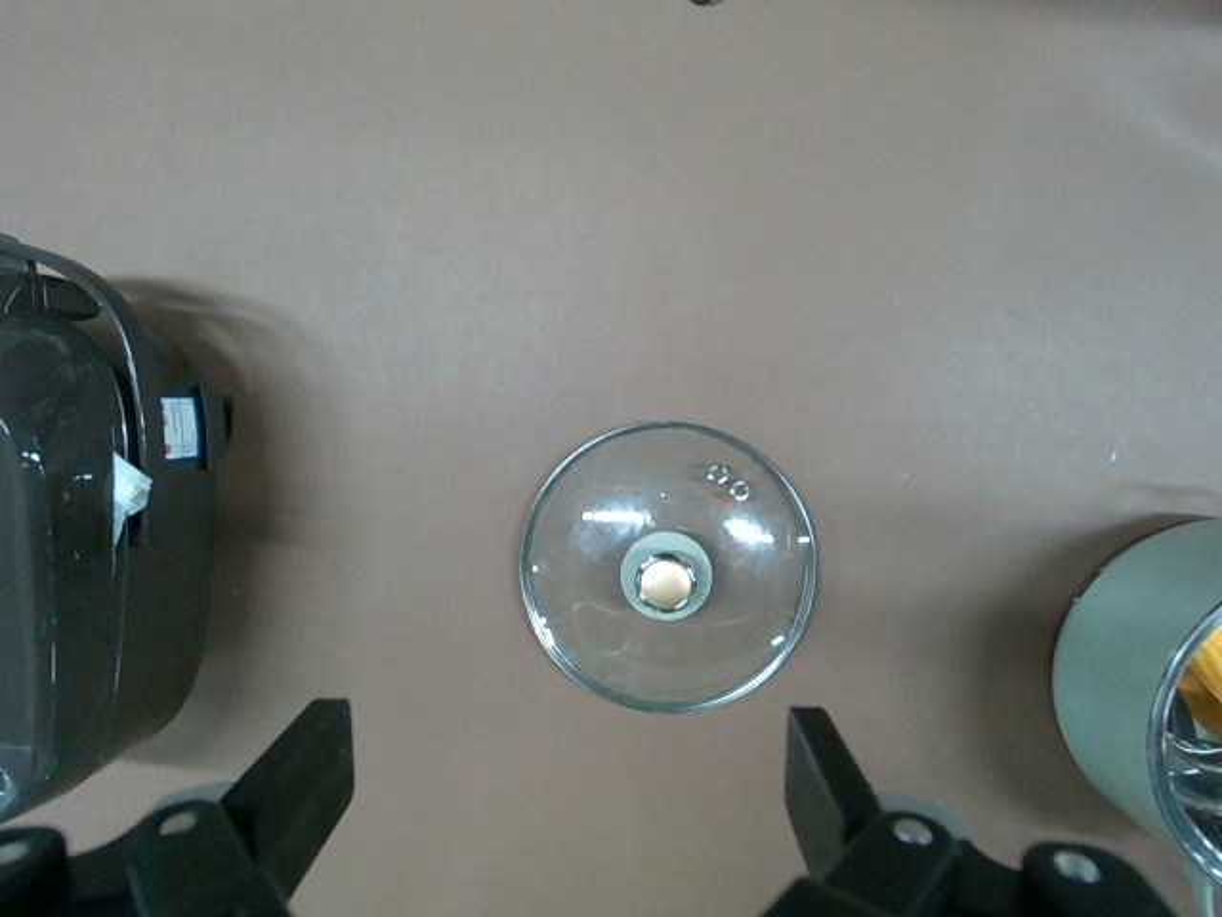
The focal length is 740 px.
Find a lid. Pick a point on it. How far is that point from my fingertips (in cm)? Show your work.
Where the fingertips would meet: at (570, 746), depth ≈ 16.4 cm
Lid: at (669, 568), depth ≈ 55.3 cm
Ahead = object depth − fingertip depth = 55.3 − 16.4 = 38.9 cm
Right of the fingertips ≈ 4.9 cm
Down from the fingertips ≈ 1.3 cm
Total distance = √(ahead² + right² + down²) = √(38.9² + 4.9² + 1.3²) = 39.2 cm
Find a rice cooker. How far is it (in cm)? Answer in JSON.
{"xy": [86, 612], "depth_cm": 46.7}
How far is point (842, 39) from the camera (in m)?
0.566
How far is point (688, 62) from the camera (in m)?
0.575
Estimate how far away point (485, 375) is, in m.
0.605
